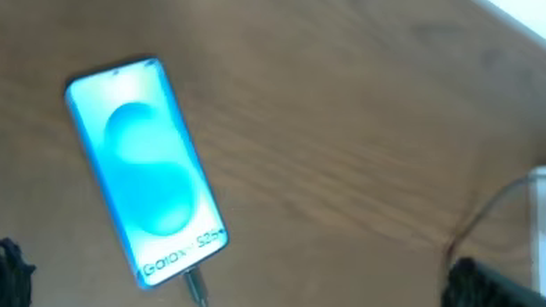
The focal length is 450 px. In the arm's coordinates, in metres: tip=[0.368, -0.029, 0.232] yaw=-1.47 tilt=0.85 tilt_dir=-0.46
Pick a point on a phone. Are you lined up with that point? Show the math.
Phone: at (120, 97)
Where the gripper would land if lowered straight down: (45, 248)
Error right in the image ≈ 0.039 m
Error up in the image ≈ 0.105 m
Image right, in the arm's axes = (cos(yaw), sin(yaw)) = (cos(-1.47), sin(-1.47)) = (0.101, -0.995)
Image up, in the arm's axes = (-sin(yaw), cos(yaw)) = (0.995, 0.101)
Move = error right × image right + error up × image up = 0.039 × (0.101, -0.995) + 0.105 × (0.995, 0.101) = (0.108, -0.028) m
New position = tip + move = (0.368, -0.029) + (0.108, -0.028) = (0.476, -0.057) m
Length of the move = √(0.108² + (-0.028)²) = 0.112 m
Lined up (within 0.02 m)? 0.112 ≥ 0.02, so no
